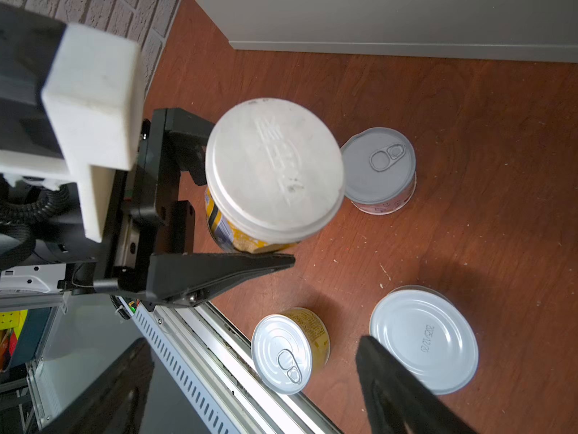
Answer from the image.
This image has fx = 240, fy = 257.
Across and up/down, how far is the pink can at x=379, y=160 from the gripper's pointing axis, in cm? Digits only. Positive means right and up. 13.0, 2.1
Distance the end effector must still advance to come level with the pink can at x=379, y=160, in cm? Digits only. 17.7
